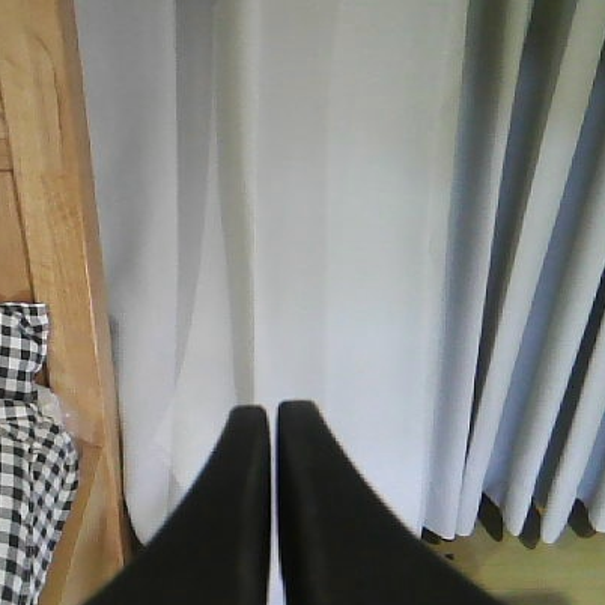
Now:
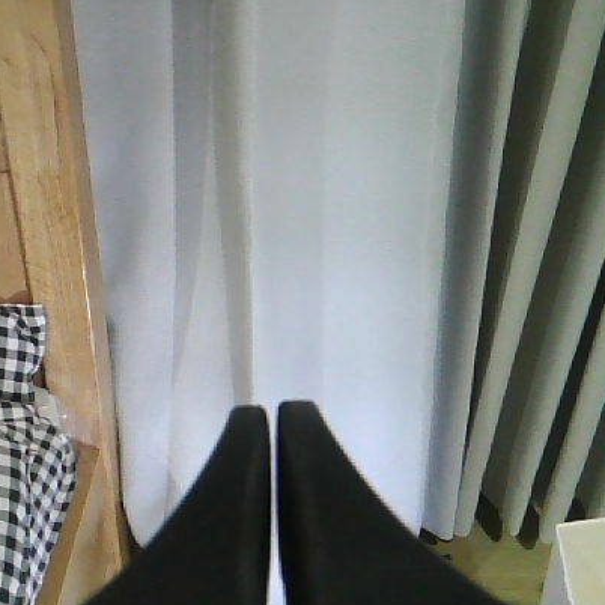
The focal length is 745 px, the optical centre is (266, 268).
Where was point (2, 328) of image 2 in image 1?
[5, 327]
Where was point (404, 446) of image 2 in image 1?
[406, 446]
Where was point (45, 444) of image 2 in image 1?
[48, 443]
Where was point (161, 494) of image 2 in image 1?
[163, 493]
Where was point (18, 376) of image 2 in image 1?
[21, 375]
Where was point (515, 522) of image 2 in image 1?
[517, 522]
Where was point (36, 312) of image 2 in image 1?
[39, 311]
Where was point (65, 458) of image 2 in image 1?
[68, 457]
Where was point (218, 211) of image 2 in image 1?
[221, 211]
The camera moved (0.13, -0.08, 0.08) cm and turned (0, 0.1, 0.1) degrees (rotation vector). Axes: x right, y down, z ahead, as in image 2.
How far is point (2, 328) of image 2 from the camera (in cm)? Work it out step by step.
Same point in image 1: (5, 327)
Lens distortion: small
Corrected for the turn = (5, 327) rotated by (0, -0.1, -0.1) degrees = (4, 327)
Shift in x = 4 − 2 = 2 px, too small to triangulate
Depth ≈ 77.3 cm
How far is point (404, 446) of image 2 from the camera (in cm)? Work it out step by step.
Same point in image 1: (406, 446)
Lens distortion: small
Corrected for the turn = (406, 446) rotated by (0, -0.1, -0.1) degrees = (405, 446)
Shift in x = 405 − 404 = 1 px, too small to triangulate
Depth ≈ 96.4 cm
